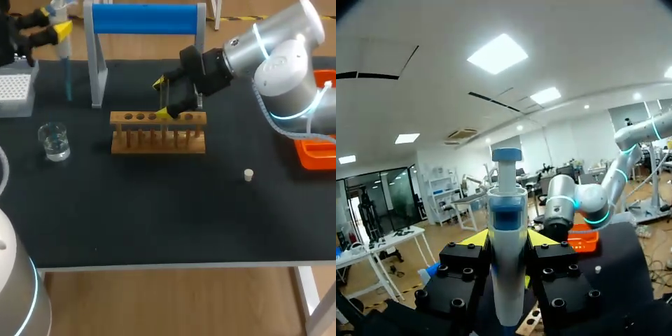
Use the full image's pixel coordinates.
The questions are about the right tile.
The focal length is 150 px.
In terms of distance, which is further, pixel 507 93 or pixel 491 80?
pixel 507 93

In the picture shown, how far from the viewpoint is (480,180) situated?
3.110 metres

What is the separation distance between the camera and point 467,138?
501.6cm

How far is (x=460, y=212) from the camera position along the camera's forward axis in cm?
443.6

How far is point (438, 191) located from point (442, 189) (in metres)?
0.308

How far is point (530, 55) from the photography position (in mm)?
1608

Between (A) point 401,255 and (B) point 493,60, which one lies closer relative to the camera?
(B) point 493,60

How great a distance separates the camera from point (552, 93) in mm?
2826

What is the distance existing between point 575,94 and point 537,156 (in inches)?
115.34

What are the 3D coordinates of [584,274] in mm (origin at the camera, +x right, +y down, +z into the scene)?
(306, 401, 392)

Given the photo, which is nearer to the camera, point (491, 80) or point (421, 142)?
point (491, 80)

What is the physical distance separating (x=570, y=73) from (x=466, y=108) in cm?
219.3

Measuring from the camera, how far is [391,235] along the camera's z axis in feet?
4.558

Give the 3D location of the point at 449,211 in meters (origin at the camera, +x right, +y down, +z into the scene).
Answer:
(-1.727, 1.351, 4.361)

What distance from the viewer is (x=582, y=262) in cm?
47.0

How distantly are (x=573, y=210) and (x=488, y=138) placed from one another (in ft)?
17.084

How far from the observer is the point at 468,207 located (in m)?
3.237
